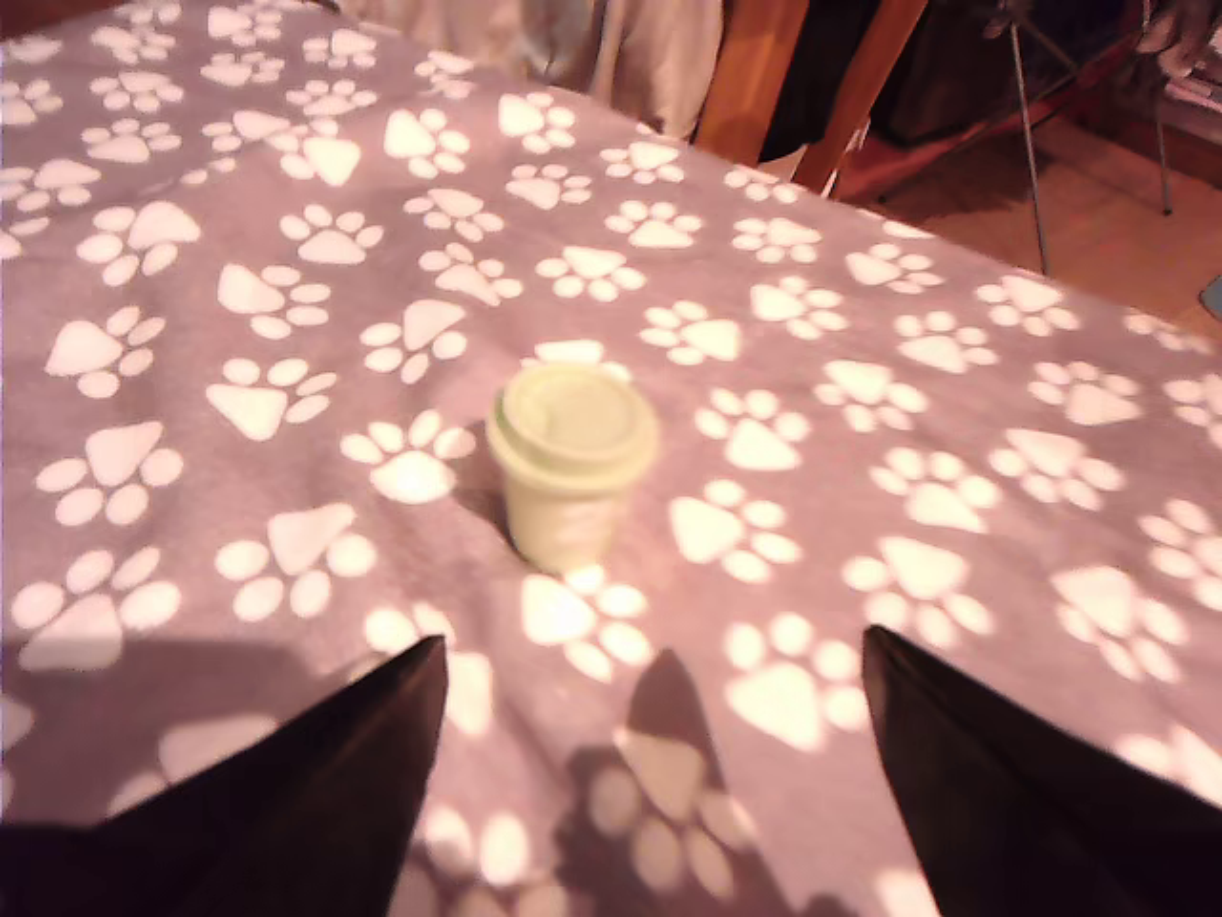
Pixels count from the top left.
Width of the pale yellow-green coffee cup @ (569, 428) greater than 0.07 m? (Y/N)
N.
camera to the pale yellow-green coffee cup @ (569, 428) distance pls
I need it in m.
It's roughly 0.176 m from the lens.
